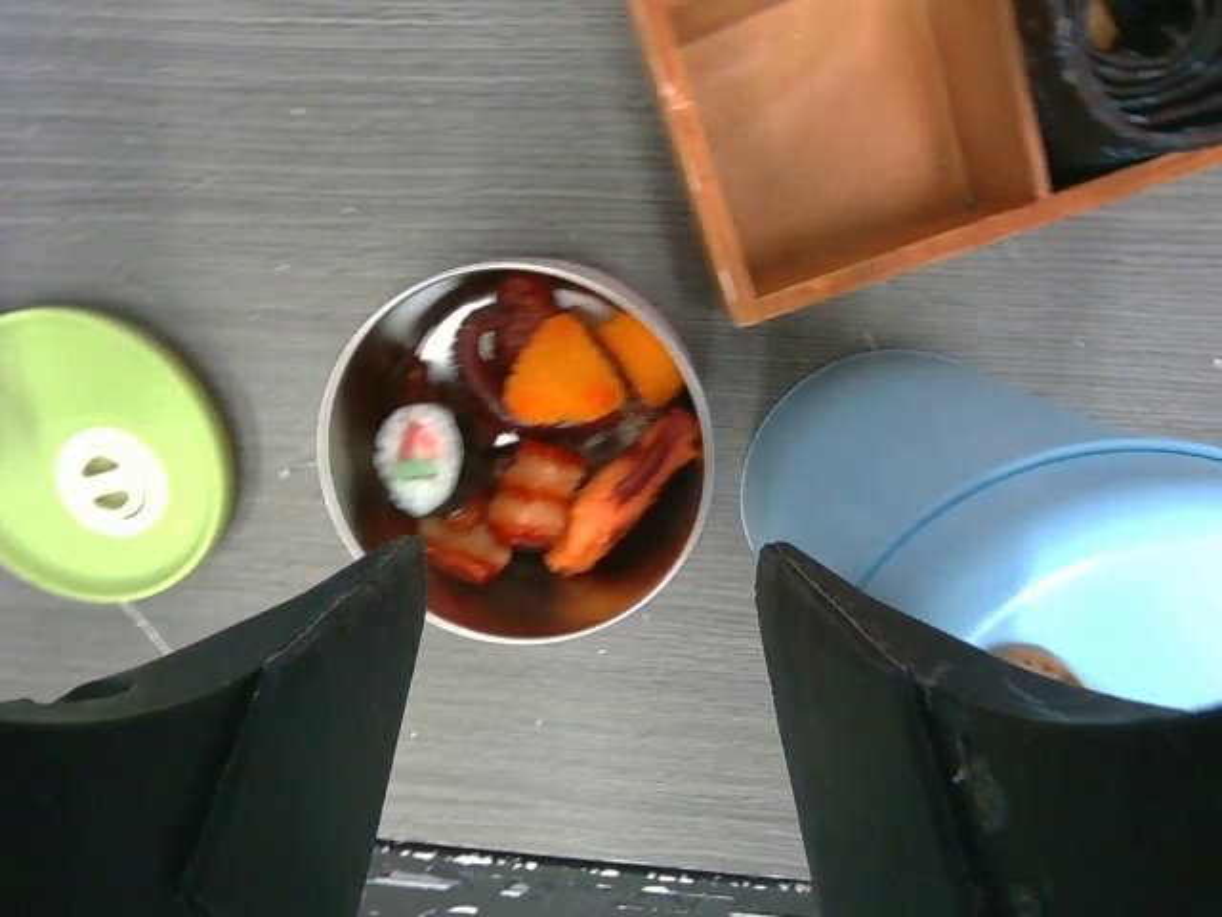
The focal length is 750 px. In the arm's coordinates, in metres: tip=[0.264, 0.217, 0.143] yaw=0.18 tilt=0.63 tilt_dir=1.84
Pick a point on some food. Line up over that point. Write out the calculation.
Food: pixel (564, 373)
Where the gripper would land: (616, 447)
Error right in the picture ≈ -0.016 m
Error up in the picture ≈ 0.026 m
Picture right, in the arm's axes = (cos(yaw), sin(yaw)) = (cos(0.18), sin(0.18)) = (0.984, 0.179)
Picture up, in the arm's axes = (-sin(yaw), cos(yaw)) = (-0.179, 0.984)
Move = error right · picture right + error up · picture up = -0.016 · (0.984, 0.179) + 0.026 · (-0.179, 0.984) = (-0.020, 0.023) m
Target = tip + move = (0.264, 0.217) + (-0.020, 0.023) = (0.244, 0.240) m
Length of the move = √((-0.020)² + 0.023²) = 0.030 m
Lined up to begin with (within 0.02 m)? 0.030 ≥ 0.02, so no
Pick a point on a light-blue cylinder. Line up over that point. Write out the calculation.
Light-blue cylinder: pixel (860, 449)
Where the gripper would land: (616, 447)
Error right in the picture ≈ 0.065 m
Error up in the picture ≈ 0.011 m
Picture right, in the arm's axes = (cos(yaw), sin(yaw)) = (cos(0.18), sin(0.18)) = (0.984, 0.179)
Picture up, in the arm's axes = (-sin(yaw), cos(yaw)) = (-0.179, 0.984)
Move = error right · picture right + error up · picture up = 0.065 · (0.984, 0.179) + 0.011 · (-0.179, 0.984) = (0.062, 0.022) m
Target = tip + move = (0.264, 0.217) + (0.062, 0.022) = (0.326, 0.239) m
Length of the move = √(0.062² + 0.022²) = 0.066 m
Lined up to begin with (within 0.02 m)? 0.066 ≥ 0.02, so no
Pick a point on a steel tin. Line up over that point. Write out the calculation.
Steel tin: pixel (340, 411)
Where the gripper would land: (616, 447)
Error right in the picture ≈ -0.080 m
Error up in the picture ≈ 0.017 m
Picture right, in the arm's axes = (cos(yaw), sin(yaw)) = (cos(0.18), sin(0.18)) = (0.984, 0.179)
Picture up, in the arm's axes = (-sin(yaw), cos(yaw)) = (-0.179, 0.984)
Move = error right · picture right + error up · picture up = -0.080 · (0.984, 0.179) + 0.017 · (-0.179, 0.984) = (-0.082, 0.002) m
Target = tip + move = (0.264, 0.217) + (-0.082, 0.002) = (0.182, 0.219) m
Length of the move = √((-0.082)² + 0.002²) = 0.082 m
Lined up to begin with (within 0.02 m)? 0.082 ≥ 0.02, so no
